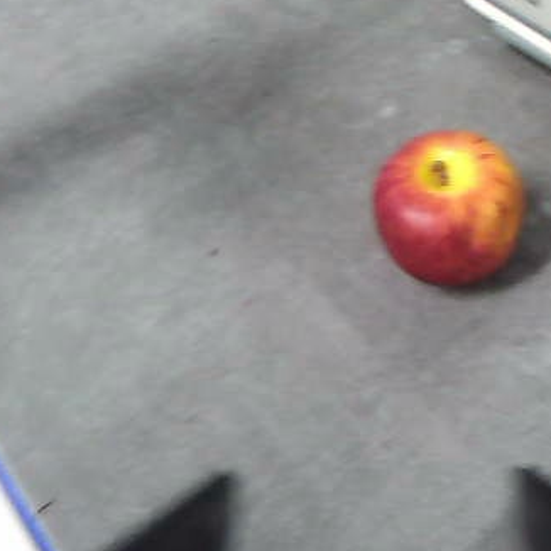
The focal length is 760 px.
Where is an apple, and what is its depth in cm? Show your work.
Location: (448, 190)
Edges: (449, 130), (449, 284)
Span in the image = 284 - 130 = 154 px
True span: about 7.4 cm
Depth = focal length * true span / span in the image = 760 * 7.4 / 154 = 36.5 cm
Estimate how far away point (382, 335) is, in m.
0.387
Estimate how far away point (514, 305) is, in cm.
38.2
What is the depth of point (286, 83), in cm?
49.1
